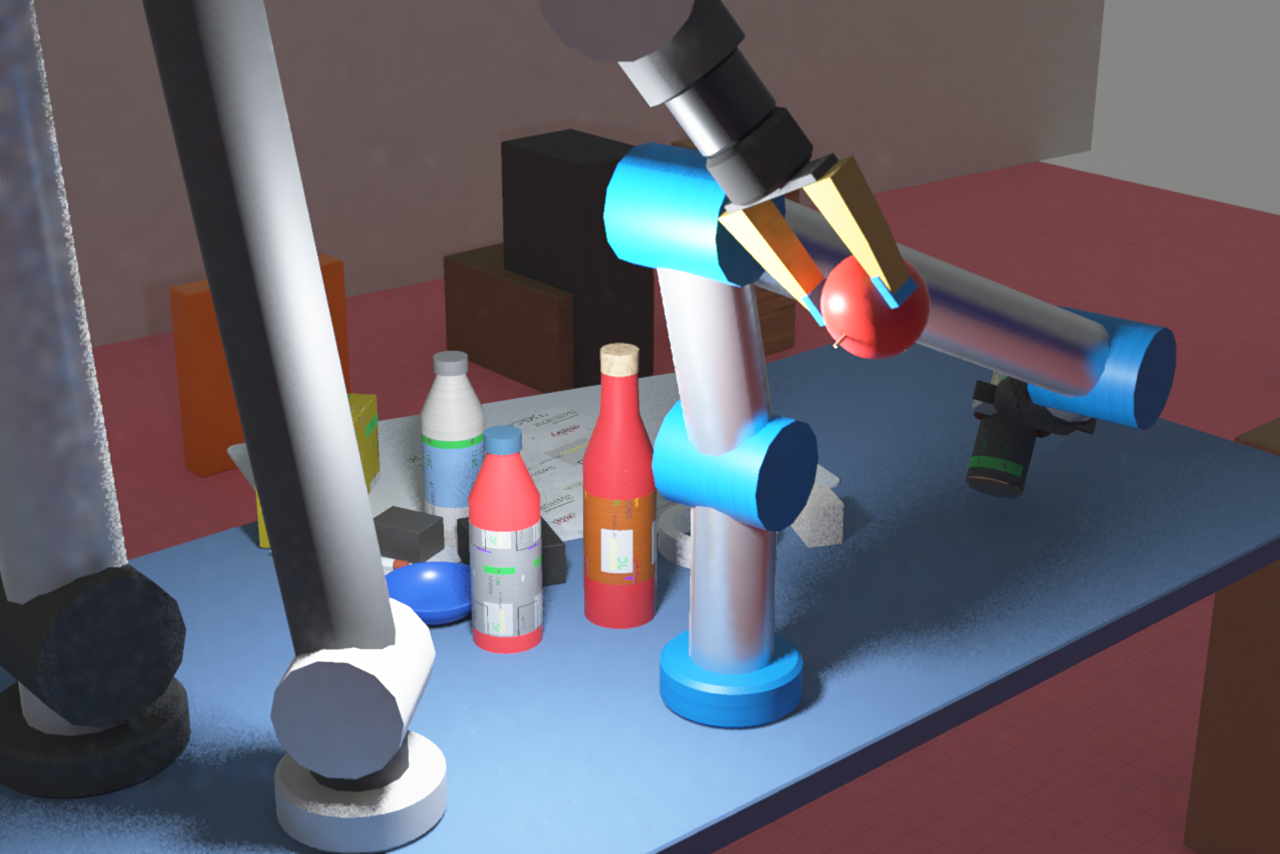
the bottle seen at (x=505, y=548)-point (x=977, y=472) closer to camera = the bottle seen at (x=505, y=548)
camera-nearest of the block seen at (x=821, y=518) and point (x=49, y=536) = point (x=49, y=536)
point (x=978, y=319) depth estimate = 1.38 m
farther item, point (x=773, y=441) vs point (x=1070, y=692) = point (x=1070, y=692)
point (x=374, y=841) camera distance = 1.24 m
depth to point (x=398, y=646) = 1.25 m
